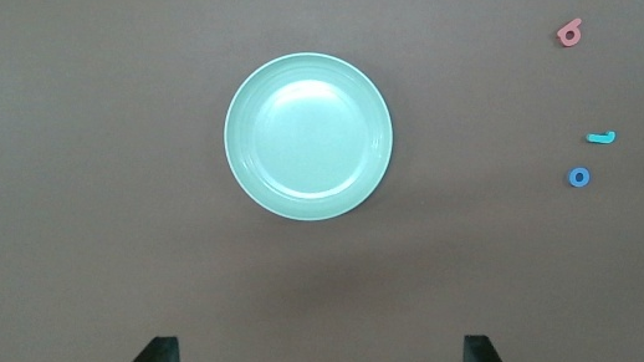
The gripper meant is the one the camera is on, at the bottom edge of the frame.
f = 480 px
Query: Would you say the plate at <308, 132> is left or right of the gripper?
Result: left
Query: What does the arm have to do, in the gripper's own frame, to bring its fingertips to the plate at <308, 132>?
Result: left: 0.044 m; up: 0.062 m; forward: 0.429 m
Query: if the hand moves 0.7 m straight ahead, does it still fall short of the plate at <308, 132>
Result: nope
